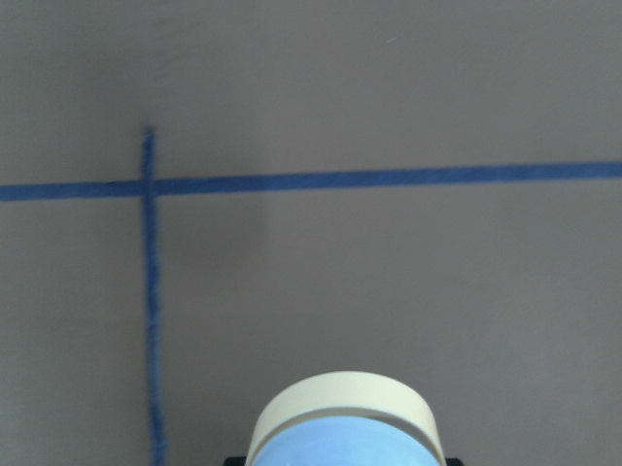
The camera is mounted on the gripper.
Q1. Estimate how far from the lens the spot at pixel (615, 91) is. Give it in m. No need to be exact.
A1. 0.24 m

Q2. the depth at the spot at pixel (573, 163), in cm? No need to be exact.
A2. 24 cm

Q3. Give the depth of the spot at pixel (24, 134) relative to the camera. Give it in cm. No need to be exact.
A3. 25 cm

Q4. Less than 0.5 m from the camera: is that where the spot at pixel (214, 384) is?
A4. yep

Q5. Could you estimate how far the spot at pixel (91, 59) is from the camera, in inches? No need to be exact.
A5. 10 in

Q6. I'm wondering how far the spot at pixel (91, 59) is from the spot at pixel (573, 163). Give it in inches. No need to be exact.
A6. 11 in

